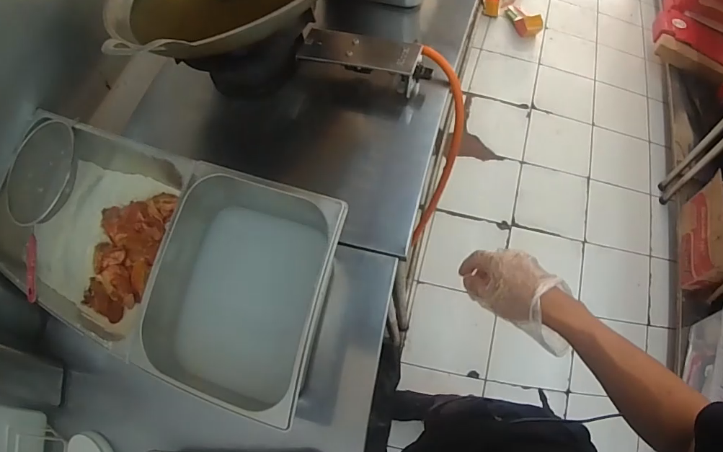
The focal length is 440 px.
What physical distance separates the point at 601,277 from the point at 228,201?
1.417m

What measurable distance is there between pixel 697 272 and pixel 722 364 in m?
0.380

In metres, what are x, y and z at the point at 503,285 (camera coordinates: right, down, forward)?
(0.159, 0.069, 0.486)

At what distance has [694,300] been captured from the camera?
1.236 metres

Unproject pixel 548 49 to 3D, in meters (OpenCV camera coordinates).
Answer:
(0.910, -0.905, 1.974)

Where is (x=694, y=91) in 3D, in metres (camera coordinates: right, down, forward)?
(1.653, -0.688, 1.704)

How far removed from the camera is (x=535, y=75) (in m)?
1.911

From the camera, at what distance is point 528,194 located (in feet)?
5.487

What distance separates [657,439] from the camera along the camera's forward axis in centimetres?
35.5

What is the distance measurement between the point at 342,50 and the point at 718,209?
1.259 m

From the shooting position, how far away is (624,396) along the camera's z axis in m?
0.387

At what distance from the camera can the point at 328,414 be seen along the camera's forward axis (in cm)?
72.4

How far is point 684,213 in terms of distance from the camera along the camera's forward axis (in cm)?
136.0

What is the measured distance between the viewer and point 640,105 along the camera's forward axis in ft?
5.798

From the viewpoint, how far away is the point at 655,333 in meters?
1.366
